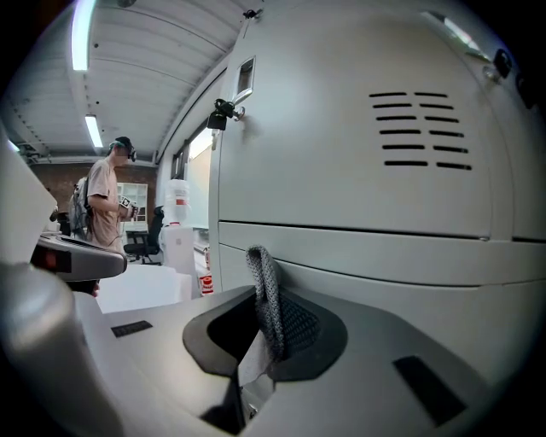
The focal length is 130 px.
In this image, the depth of the grey knitted cloth at (266, 294) is roughly 0.088 m.
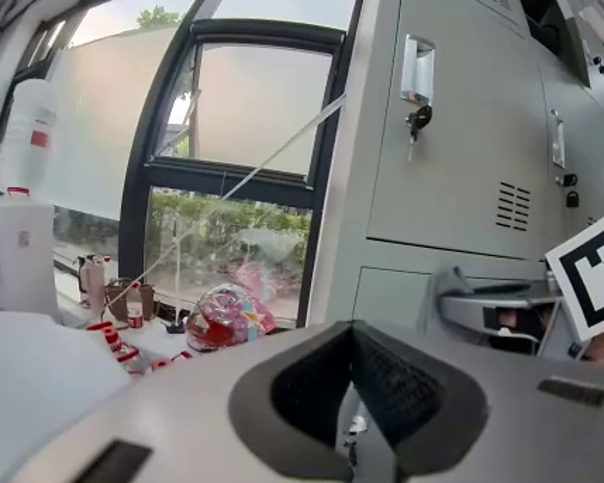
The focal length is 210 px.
In this image, the depth of the surface at (389, 180) is roughly 0.203 m.
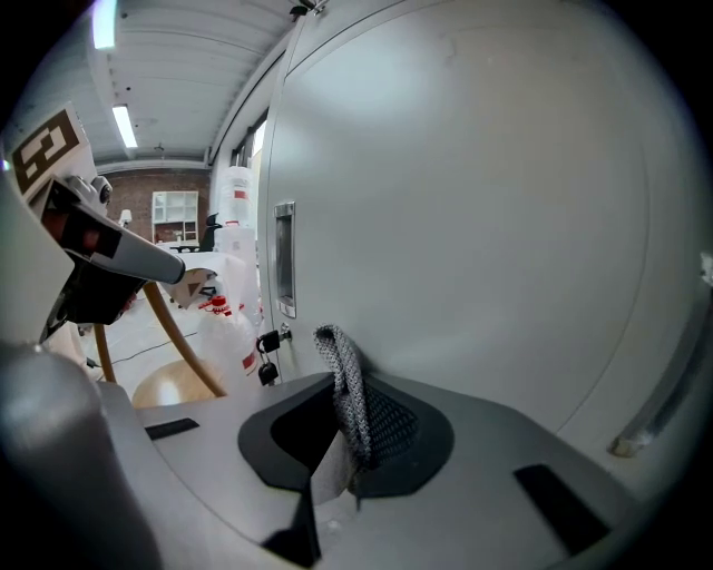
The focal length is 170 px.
In this image, the depth of the locker door at (479, 222) is roughly 0.053 m.
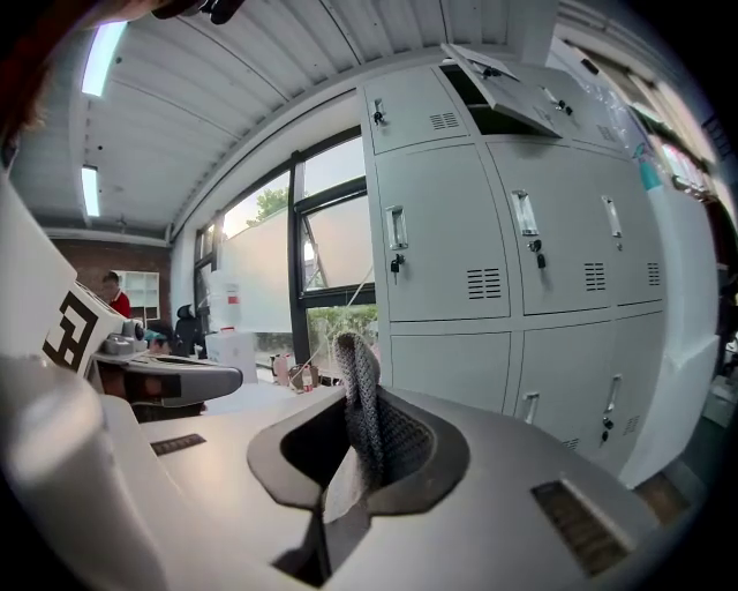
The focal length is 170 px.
In this image, the depth of the surface at (427, 234) is roughly 0.364 m.
